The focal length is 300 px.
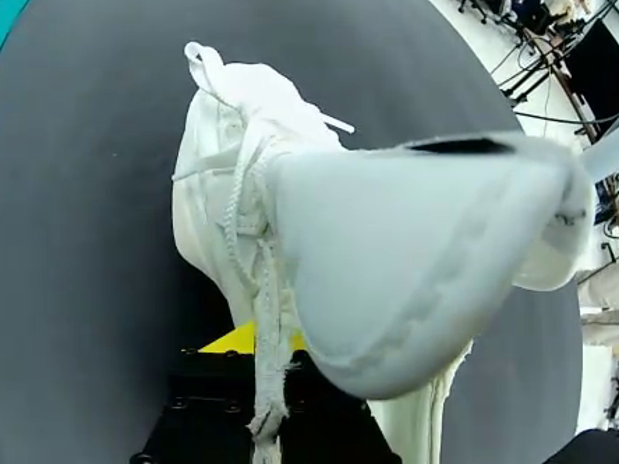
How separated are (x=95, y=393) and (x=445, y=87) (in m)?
0.433

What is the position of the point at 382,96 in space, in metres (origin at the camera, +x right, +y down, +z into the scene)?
(0.073, -0.125, 0.253)

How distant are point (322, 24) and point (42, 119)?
30.0 cm

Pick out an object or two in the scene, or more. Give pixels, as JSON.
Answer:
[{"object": "tongue", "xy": [410, 244]}, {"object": "shoe", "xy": [243, 174]}]

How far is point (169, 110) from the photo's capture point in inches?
7.59

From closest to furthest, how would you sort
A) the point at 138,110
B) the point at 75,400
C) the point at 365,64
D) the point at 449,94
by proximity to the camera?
the point at 75,400 < the point at 138,110 < the point at 365,64 < the point at 449,94

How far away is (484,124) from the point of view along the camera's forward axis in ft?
0.962

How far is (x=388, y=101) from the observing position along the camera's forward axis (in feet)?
0.829

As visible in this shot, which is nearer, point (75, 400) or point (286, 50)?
point (75, 400)

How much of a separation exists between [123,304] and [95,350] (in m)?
0.039

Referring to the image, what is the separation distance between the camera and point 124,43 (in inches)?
7.77

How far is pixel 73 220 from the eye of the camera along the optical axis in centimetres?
15.3

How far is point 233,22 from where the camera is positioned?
0.235 metres

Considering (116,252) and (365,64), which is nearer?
(116,252)

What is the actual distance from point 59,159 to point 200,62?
0.143 meters

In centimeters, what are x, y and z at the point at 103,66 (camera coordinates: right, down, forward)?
(-18.2, -14.9, 18.6)

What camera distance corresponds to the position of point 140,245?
0.165 metres

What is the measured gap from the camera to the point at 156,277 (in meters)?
0.163
